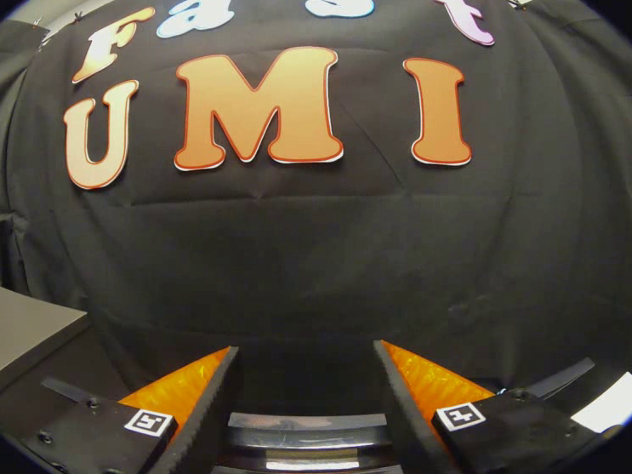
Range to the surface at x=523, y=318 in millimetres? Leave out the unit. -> 695
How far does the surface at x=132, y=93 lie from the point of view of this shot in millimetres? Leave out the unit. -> 476
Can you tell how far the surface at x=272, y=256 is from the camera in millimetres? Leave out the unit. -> 598
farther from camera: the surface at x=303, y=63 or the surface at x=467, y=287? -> surface at x=467, y=287
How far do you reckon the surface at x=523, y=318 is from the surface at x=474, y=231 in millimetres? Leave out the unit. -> 473
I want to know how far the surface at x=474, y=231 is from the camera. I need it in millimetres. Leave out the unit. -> 611
